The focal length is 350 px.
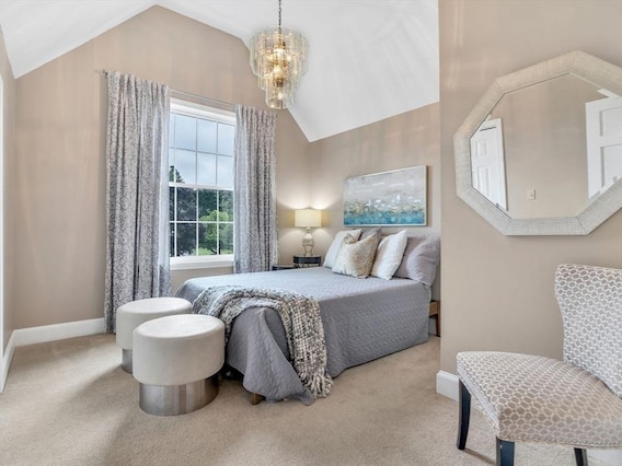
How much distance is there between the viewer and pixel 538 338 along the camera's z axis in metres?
1.79

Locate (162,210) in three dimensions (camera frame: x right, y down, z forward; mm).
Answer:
(-1684, -254, 3959)

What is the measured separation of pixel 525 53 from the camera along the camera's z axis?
73.1 inches

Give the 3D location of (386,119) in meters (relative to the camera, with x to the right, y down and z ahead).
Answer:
(0.92, -1.39, 4.24)

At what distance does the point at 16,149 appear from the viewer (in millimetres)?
3206

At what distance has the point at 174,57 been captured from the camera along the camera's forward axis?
161 inches

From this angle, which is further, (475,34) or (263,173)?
(263,173)

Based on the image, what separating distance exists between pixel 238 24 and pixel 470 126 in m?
3.44

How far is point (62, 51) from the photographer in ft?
11.0

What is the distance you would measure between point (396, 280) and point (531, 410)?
211 cm

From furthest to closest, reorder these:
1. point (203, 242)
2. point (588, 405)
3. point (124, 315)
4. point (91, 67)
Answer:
1. point (203, 242)
2. point (91, 67)
3. point (124, 315)
4. point (588, 405)

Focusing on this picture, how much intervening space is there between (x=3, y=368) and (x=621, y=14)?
4048 millimetres

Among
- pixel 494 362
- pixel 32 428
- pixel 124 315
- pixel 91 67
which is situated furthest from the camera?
pixel 91 67

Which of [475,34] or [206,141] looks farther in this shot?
[206,141]

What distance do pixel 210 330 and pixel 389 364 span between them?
1434mm

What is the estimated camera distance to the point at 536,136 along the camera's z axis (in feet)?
5.99

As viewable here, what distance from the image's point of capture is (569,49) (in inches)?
66.8

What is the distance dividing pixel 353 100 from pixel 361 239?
5.94ft

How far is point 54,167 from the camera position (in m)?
3.39

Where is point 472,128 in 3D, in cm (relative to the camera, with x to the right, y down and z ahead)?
(96, -62, 206)

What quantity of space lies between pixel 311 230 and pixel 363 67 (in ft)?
7.60

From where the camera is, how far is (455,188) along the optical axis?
7.09ft

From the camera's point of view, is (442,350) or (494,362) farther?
(442,350)
